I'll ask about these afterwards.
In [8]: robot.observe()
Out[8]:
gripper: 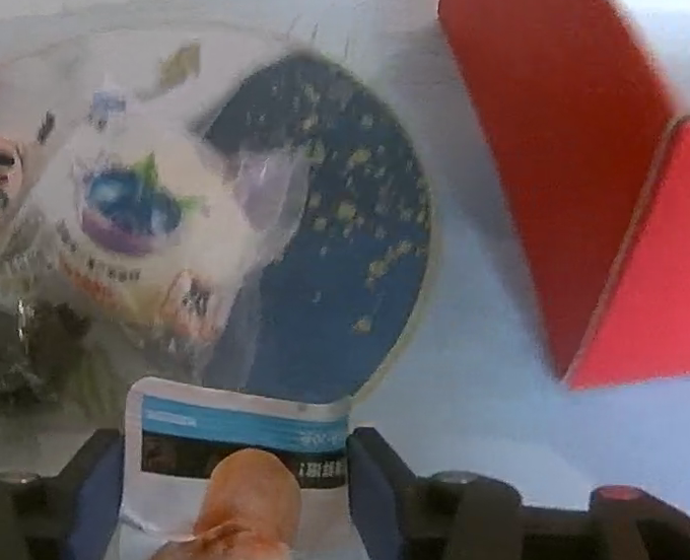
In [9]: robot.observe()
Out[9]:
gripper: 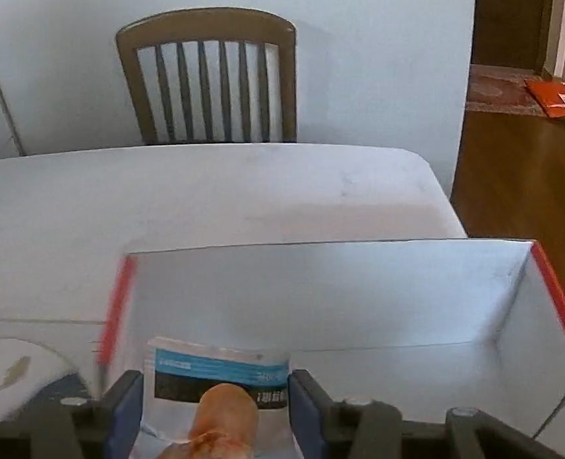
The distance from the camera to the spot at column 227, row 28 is 109 cm.
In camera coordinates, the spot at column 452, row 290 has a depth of 34 cm.
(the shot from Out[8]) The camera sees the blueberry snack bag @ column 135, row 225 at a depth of 22 cm.
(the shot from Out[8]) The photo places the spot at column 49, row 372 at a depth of 22 cm.
